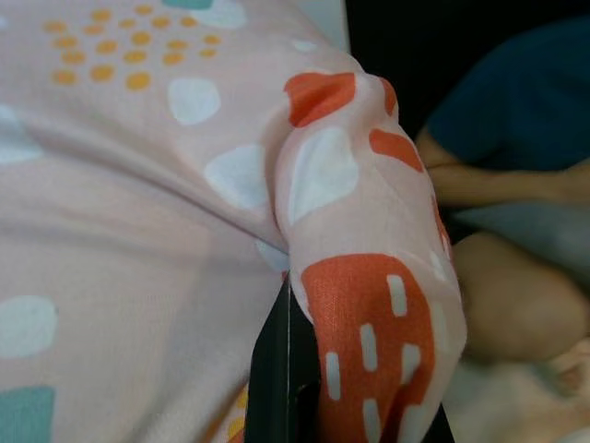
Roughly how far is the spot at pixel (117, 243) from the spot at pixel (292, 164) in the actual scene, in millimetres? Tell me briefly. Estimated: 54 mm.
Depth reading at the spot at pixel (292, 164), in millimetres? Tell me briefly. Depth: 87 mm.
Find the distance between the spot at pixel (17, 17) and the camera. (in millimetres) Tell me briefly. I'd say 130 mm.
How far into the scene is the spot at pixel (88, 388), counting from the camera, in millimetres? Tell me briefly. It's roughly 87 mm from the lens.
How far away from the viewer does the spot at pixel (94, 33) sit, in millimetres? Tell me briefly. That's 129 mm.
